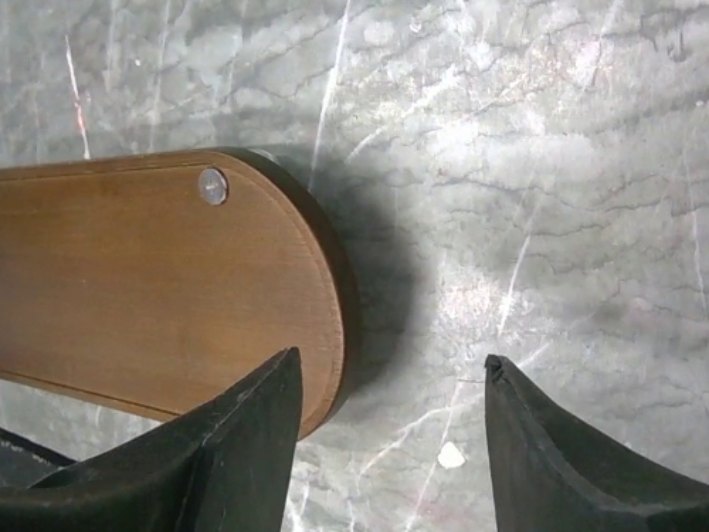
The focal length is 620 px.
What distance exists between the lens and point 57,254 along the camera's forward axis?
25.9 centimetres

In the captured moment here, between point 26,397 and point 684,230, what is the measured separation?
1.206 ft

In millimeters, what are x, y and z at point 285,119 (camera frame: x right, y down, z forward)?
(-22, -48, 207)

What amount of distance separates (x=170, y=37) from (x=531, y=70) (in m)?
0.14

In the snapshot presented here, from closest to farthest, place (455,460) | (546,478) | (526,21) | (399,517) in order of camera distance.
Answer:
1. (546,478)
2. (526,21)
3. (455,460)
4. (399,517)

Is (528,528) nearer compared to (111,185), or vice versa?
(528,528)

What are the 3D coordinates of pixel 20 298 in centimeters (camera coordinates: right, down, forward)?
(-14.7, 1.5, 28.7)

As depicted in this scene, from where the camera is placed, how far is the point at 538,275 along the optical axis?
0.17 meters

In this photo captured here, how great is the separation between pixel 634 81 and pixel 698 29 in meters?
0.02

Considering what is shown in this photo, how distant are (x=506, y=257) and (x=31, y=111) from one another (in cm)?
23.3

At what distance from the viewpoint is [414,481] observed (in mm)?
213

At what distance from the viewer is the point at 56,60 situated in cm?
27.3

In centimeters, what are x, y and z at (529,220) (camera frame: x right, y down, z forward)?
(4.8, -1.2, 16.5)

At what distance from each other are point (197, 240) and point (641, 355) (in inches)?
5.54

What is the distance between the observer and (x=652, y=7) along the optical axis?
135mm

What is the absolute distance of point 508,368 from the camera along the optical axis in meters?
0.13

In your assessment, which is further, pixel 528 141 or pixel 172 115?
pixel 172 115

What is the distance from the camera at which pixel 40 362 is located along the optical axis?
29.4cm

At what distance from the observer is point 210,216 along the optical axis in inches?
7.90

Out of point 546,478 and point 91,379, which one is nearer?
point 546,478

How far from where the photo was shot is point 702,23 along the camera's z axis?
13.0 centimetres

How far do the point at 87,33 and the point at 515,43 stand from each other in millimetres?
181

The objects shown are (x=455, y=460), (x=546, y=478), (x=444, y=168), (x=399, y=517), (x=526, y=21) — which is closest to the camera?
(x=546, y=478)
